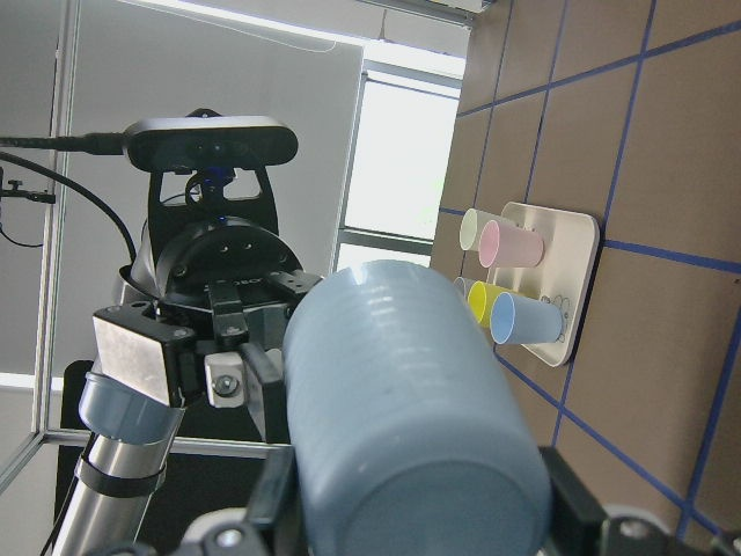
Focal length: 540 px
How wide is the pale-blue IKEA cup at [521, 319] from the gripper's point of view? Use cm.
6.4 centimeters
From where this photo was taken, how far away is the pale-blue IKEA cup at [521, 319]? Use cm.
74.9 centimeters
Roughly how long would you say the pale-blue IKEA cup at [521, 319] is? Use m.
0.101 meters
